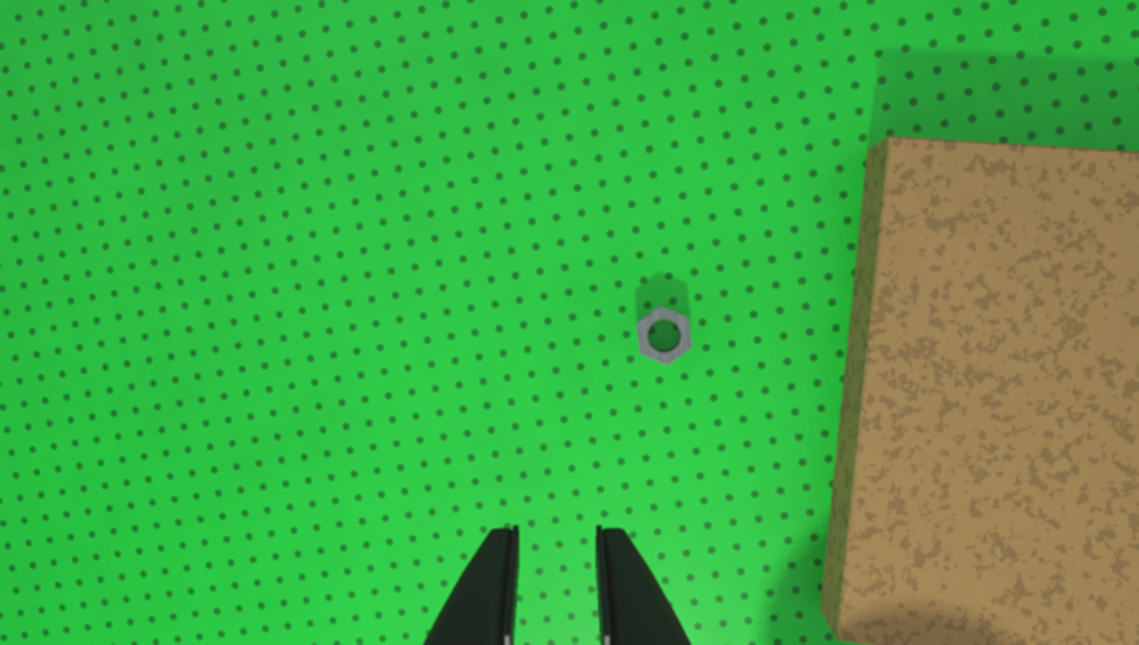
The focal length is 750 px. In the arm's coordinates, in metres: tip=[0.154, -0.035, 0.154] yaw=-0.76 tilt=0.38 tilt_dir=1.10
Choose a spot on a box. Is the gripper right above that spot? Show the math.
Box: at (990, 401)
Spot straight below the gripper: (607, 386)
Gap right in the picture ≈ 0.129 m
Gap up in the picture ≈ 0.002 m
Picture right, in the arm's axes = (cos(yaw), sin(yaw)) = (cos(-0.76), sin(-0.76)) = (0.725, -0.689)
Picture up, in the arm's axes = (-sin(yaw), cos(yaw)) = (0.689, 0.725)
Move = gap right × picture right + gap up × picture up = 0.129 × (0.725, -0.689) + 0.002 × (0.689, 0.725) = (0.095, -0.087) m
New position = tip + move = (0.154, -0.035) + (0.095, -0.087) = (0.249, -0.122) m
Distance to move = √(0.095² + (-0.087)²) = 0.129 m
Lined up (within 0.02 m)? 0.129 ≥ 0.02, so no
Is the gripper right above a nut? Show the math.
Nut: at (666, 354)
Spot straight below the gripper: (607, 386)
Gap right in the picture ≈ 0.022 m
Gap up in the picture ≈ 0.014 m
Picture right, in the arm's axes = (cos(yaw), sin(yaw)) = (cos(-0.76), sin(-0.76)) = (0.725, -0.689)
Picture up, in the arm's axes = (-sin(yaw), cos(yaw)) = (0.689, 0.725)
Move = gap right × picture right + gap up × picture up = 0.022 × (0.725, -0.689) + 0.014 × (0.689, 0.725) = (0.026, -0.005) m
New position = tip + move = (0.154, -0.035) + (0.026, -0.005) = (0.180, -0.040) m
Distance to move = √(0.026² + (-0.005)²) = 0.026 m
Lined up (within 0.02 m)? 0.026 ≥ 0.02, so no
